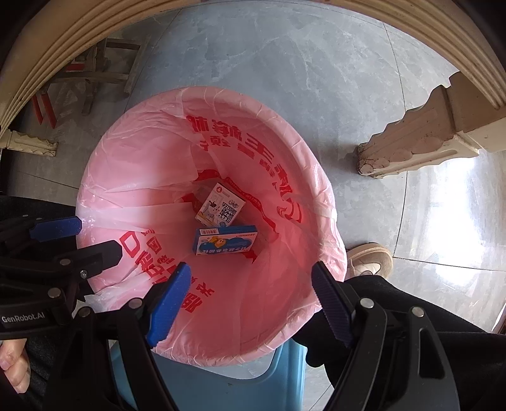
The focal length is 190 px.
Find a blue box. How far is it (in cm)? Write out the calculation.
Location: (225, 239)
Opposite edges: (194, 242), (255, 238)
Apparent size = √((255 - 194)² + (242 - 238)²) = 61 px
Actual size ≈ 11.4 cm
Distance = focal length · actual size / apparent size = 190 · 11.4 / 61 = 35.5 cm
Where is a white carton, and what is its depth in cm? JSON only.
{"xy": [220, 205], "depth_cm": 35.5}
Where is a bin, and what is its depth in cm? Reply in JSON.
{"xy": [232, 321], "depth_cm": 18.5}
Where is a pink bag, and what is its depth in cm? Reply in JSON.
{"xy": [126, 164], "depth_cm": 18.7}
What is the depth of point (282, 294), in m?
0.170
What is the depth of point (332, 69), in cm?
36.3
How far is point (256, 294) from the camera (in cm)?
22.1
